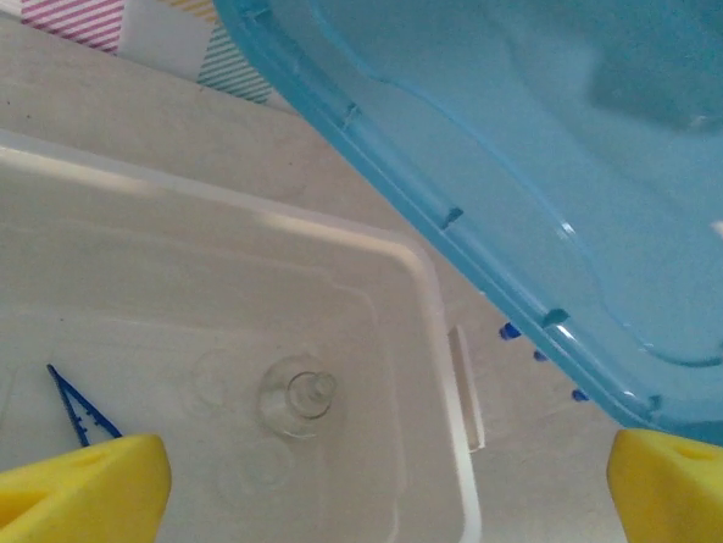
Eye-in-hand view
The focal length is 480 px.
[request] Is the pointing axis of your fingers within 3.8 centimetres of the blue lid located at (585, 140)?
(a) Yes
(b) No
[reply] (b)
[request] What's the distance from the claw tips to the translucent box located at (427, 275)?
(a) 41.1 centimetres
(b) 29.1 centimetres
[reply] (b)
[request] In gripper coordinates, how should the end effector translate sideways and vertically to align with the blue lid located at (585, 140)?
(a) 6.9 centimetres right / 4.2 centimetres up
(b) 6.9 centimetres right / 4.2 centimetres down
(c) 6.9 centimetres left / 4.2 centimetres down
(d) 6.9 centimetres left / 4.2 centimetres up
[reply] (a)
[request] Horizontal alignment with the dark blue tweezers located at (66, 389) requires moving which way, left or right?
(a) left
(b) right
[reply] (a)
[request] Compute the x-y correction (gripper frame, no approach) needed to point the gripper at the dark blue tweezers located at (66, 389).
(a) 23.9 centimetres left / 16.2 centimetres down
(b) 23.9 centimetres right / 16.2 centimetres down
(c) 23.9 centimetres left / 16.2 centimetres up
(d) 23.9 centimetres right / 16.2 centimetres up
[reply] (a)
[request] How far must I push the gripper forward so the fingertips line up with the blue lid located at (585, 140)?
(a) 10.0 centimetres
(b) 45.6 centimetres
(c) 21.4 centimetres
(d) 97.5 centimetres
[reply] (a)
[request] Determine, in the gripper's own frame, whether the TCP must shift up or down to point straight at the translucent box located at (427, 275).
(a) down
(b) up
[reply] (a)
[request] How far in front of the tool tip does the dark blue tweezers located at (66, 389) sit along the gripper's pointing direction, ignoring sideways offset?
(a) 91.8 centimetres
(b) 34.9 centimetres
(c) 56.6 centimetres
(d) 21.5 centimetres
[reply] (d)
